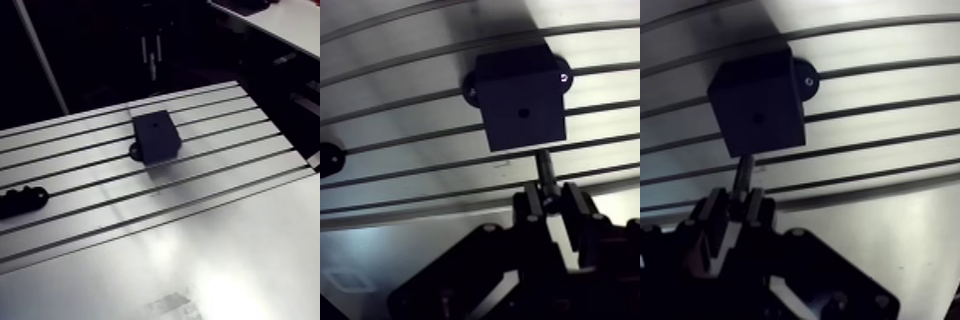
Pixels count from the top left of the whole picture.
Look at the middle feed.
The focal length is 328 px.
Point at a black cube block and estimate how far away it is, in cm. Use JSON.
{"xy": [521, 102], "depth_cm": 28.1}
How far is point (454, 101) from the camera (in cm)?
35.7
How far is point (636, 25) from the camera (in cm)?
30.3
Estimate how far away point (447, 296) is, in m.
0.10
